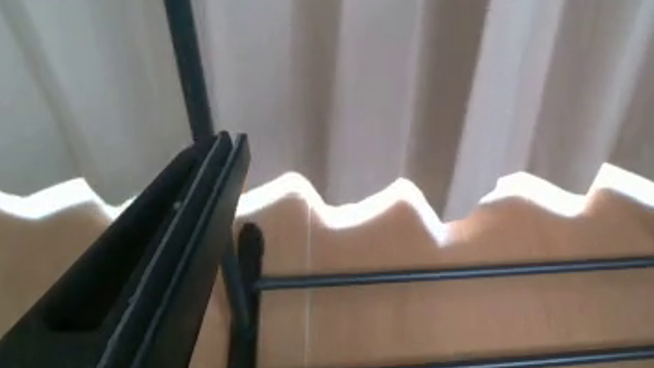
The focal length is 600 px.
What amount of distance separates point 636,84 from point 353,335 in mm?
623

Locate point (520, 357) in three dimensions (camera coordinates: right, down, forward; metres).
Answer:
(0.284, 0.256, 0.856)

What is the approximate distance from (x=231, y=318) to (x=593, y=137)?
0.65 metres

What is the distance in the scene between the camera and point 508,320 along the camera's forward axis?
91.0 cm

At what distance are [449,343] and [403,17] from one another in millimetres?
481

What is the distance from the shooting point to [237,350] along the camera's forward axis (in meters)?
0.87

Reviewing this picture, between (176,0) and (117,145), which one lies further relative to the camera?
(117,145)

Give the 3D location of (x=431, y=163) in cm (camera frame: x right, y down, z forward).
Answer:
(17.6, -3.5, 99.2)

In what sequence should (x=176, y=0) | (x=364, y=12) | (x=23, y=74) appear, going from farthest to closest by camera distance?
1. (x=23, y=74)
2. (x=364, y=12)
3. (x=176, y=0)

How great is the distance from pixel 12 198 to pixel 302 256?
51.5cm

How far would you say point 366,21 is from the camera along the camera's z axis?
0.82 meters

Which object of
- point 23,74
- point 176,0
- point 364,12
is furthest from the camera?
point 23,74

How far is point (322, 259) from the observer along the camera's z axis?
1.02 meters

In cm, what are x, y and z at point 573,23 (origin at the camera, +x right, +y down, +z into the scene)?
(37.2, -24.4, 85.9)

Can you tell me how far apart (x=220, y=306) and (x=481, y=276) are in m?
0.41

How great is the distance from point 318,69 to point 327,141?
0.12m

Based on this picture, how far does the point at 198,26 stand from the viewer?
85.6cm

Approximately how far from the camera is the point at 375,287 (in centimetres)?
97.0

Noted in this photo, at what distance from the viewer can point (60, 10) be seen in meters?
0.87

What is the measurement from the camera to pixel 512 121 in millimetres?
971

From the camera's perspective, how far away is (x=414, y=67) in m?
0.90
